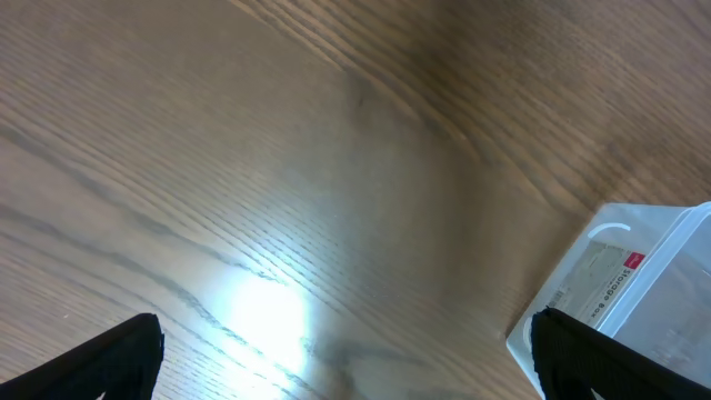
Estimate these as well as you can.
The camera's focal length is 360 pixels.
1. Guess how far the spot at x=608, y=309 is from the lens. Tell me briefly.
240 mm, roughly.
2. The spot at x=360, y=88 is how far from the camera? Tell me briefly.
Close to 303 mm.
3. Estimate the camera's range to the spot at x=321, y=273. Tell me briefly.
319 mm or so.
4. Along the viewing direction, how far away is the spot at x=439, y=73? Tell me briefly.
The spot at x=439, y=73 sits about 305 mm away.
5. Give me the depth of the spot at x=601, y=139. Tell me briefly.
Roughly 318 mm.
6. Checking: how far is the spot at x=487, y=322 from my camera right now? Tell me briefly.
That's 332 mm.
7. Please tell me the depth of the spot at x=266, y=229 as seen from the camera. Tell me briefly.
Roughly 312 mm from the viewpoint.
